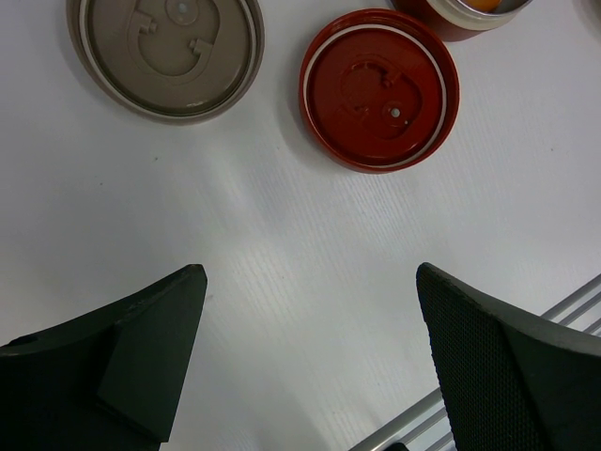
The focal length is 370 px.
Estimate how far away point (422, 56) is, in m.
0.271
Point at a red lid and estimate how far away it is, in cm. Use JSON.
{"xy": [380, 82], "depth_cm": 27.2}
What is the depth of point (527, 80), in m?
0.330
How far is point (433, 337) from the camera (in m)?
0.130
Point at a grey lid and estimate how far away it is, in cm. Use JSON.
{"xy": [178, 60], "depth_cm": 24.2}
